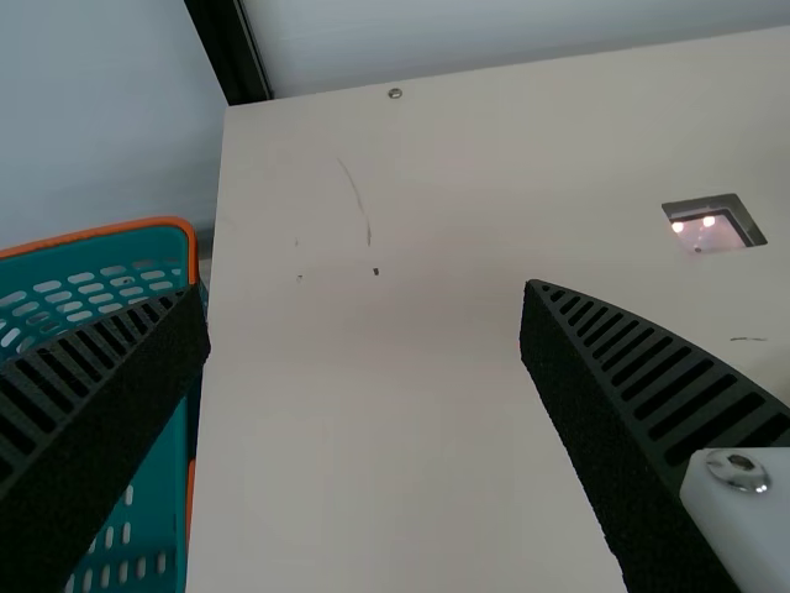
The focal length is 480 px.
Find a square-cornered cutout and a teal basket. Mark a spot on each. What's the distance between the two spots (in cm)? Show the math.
Square-cornered cutout: pixel (709, 225), depth ≈ 36.9 cm
Teal basket: pixel (58, 287), depth ≈ 49.6 cm
Difference across the image ≈ 59.5 cm
Depth difference = 49.6 − 36.9 = 12.7 cm
Distance = √(difference across the image² + depth difference²) = √(59.5² + 12.7²) = 60.8 cm
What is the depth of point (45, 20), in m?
0.423
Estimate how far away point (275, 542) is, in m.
0.277
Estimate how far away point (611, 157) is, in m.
0.407
